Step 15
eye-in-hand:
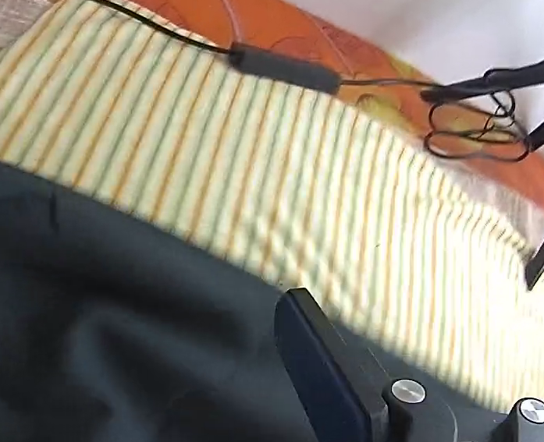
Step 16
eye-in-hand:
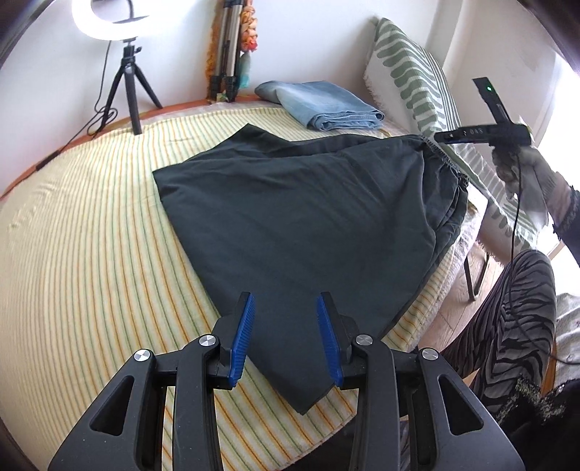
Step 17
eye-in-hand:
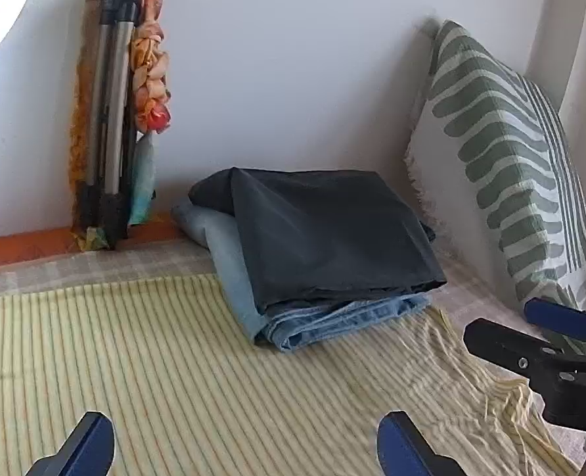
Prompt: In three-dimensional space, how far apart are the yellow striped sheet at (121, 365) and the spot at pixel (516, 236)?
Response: 61.2 cm

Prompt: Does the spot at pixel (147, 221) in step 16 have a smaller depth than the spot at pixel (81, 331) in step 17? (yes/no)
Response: yes

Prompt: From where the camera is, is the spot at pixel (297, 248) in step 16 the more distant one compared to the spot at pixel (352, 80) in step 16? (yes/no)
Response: no

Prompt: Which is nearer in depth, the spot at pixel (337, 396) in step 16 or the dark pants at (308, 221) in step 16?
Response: the spot at pixel (337, 396) in step 16

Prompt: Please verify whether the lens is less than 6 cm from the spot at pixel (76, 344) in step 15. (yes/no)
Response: no

